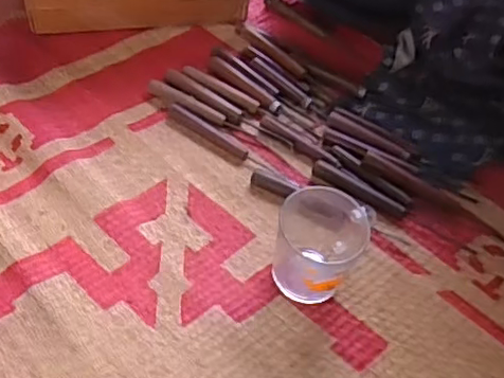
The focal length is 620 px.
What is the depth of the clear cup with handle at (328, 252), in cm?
65.2
